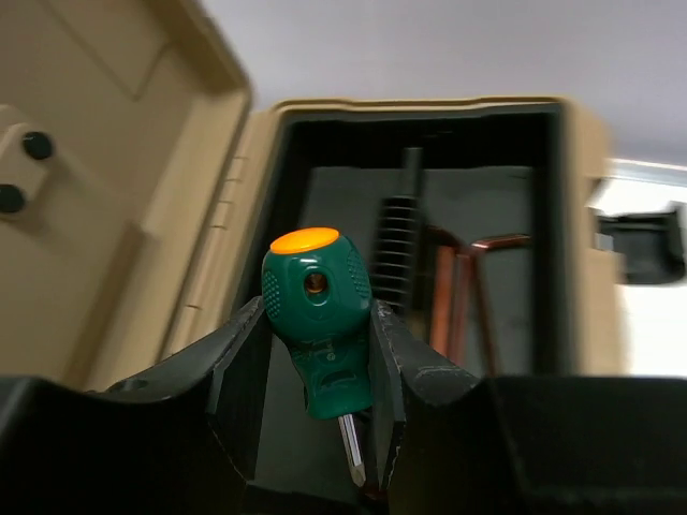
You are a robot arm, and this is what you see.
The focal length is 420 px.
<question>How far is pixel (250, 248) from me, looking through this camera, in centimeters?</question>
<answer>28.7 centimeters</answer>
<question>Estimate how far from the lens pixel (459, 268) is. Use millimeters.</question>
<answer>288 millimeters</answer>
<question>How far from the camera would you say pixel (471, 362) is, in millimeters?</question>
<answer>262 millimeters</answer>
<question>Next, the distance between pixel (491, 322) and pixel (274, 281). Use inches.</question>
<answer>7.4 inches</answer>
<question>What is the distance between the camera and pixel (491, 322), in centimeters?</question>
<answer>27.0 centimeters</answer>
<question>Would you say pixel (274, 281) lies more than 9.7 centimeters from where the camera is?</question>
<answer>yes</answer>
